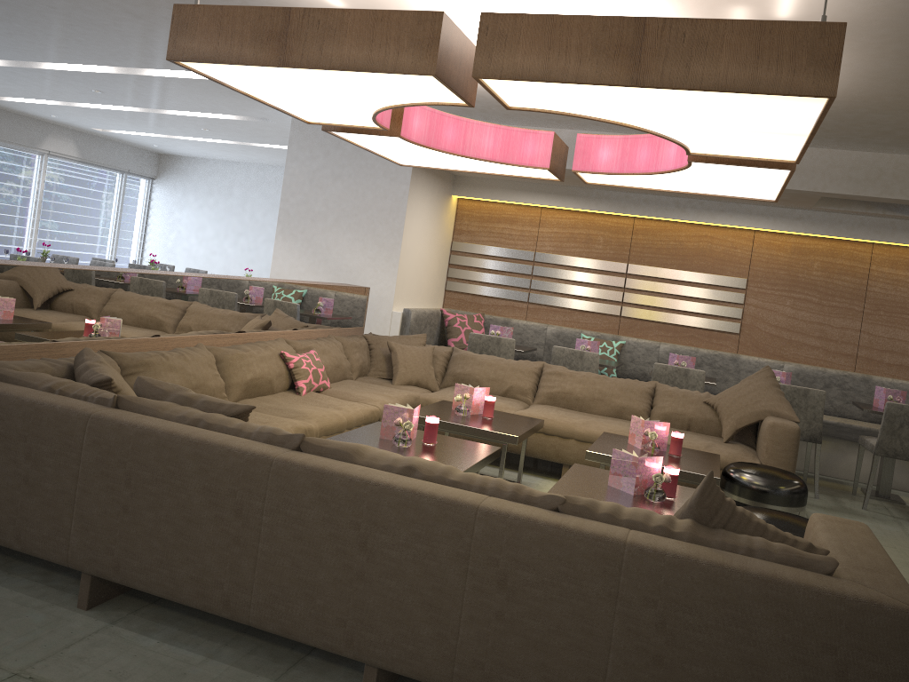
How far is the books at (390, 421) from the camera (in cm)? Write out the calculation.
Edges: (380, 422), (418, 422)
Physical span: about 17.5 cm
Span in pixels = 418 - 380 = 38 px
Focal length: about 780 px
Depth = focal length * physical span / span in pixels = 780 * 17.5 / 38 = 359.2 cm
